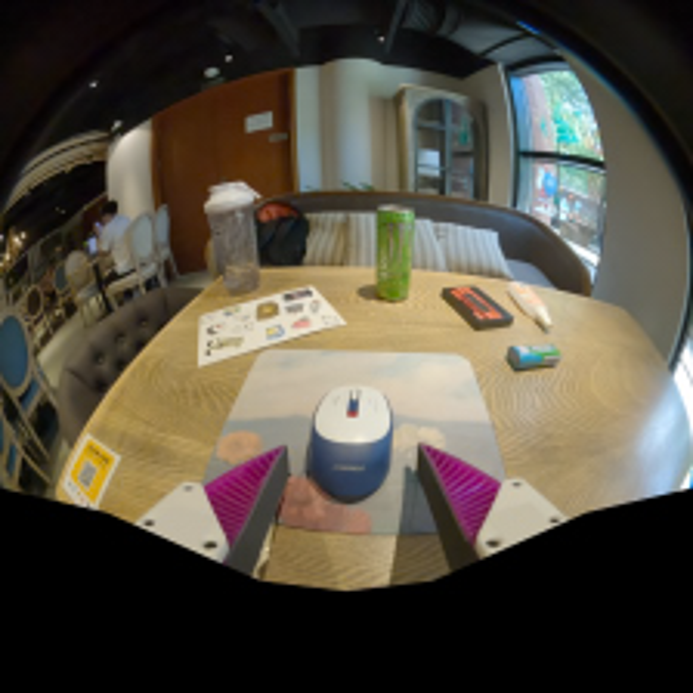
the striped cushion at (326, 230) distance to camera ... 130.4 cm
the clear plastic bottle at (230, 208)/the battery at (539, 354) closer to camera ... the battery
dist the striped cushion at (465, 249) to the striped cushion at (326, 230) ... 69.8 cm
